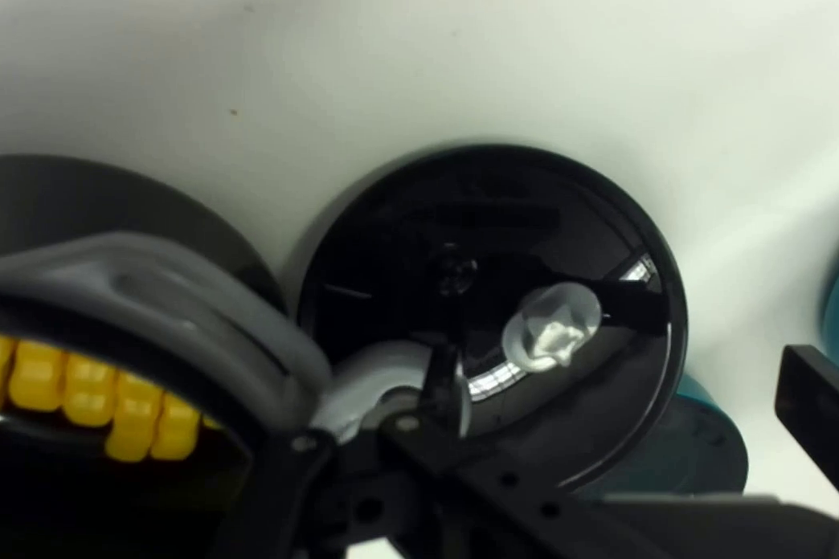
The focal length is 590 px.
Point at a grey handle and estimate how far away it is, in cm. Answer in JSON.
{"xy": [131, 279], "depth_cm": 9.8}
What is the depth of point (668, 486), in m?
0.226
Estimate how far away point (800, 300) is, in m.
0.238
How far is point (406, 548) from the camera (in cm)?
11.4
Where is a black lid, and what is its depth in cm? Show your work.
Location: (495, 222)
Edge pixels: (350, 206), (677, 381)
Size in the image = √((677 - 350)² + (381 - 206)²) = 371 px
True size ≈ 11.9 cm
Distance from the camera = focal length · true size / size in the image = 590 · 11.9 / 371 = 18.9 cm
